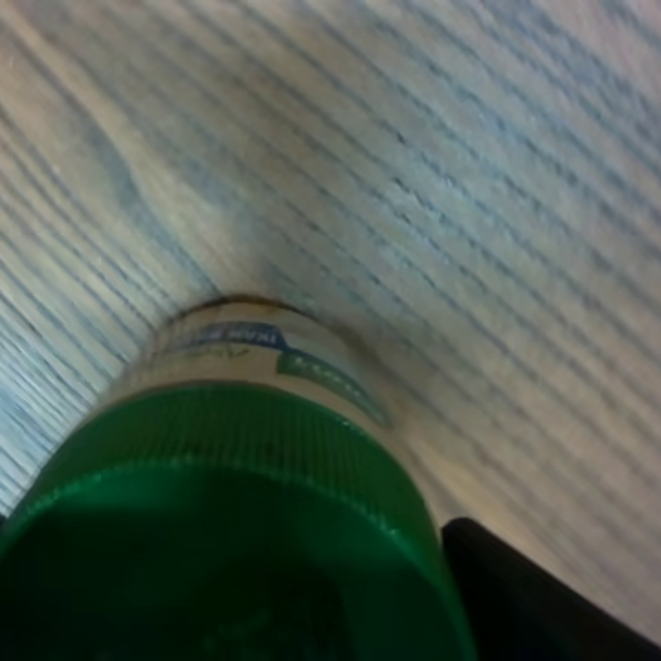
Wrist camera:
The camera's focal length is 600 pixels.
Work out whether, in its camera frame, the gripper shifts up or down to point straight at the green-lidded jar.

up

